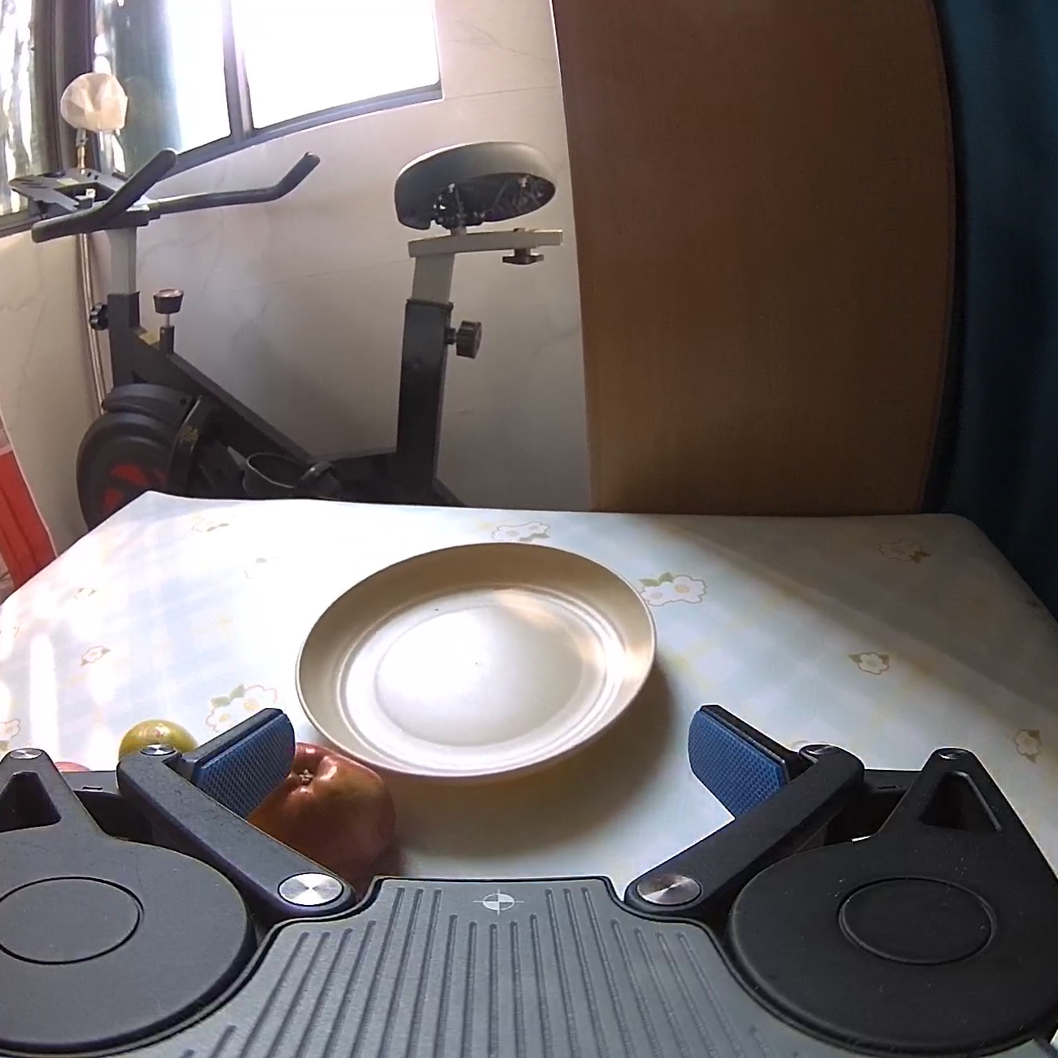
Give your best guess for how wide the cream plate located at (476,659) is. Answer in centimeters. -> 19.2 centimeters.
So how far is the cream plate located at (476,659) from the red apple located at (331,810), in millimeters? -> 149 millimeters.
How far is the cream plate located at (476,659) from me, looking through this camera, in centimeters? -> 34.6 centimeters.
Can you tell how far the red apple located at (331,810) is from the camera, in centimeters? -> 21.2 centimeters.
